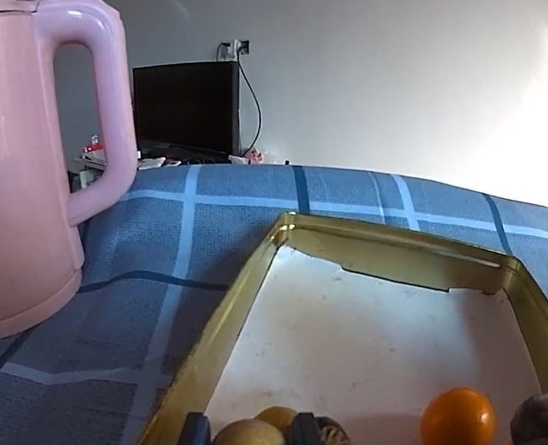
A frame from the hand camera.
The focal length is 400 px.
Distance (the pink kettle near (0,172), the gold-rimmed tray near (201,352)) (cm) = 17.4
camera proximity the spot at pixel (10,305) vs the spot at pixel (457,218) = spot at pixel (10,305)
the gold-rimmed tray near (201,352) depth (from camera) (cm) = 16.1
